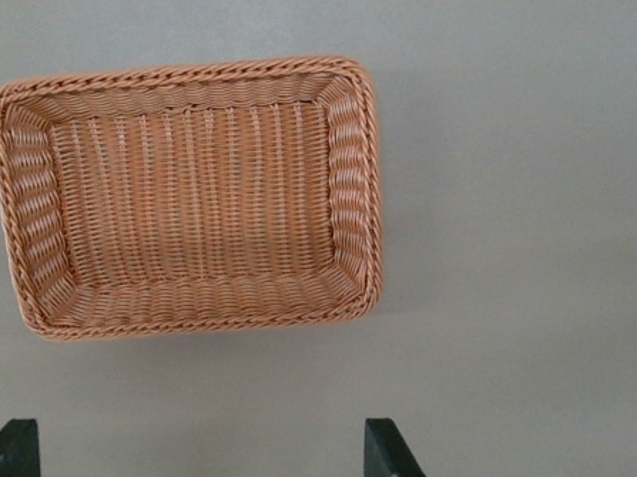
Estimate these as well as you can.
Width across the brown basket at pixel (178, 198), please.
Answer:
Around 23.5 cm.
length the brown basket at pixel (178, 198) please
Answer:
Around 33.2 cm.
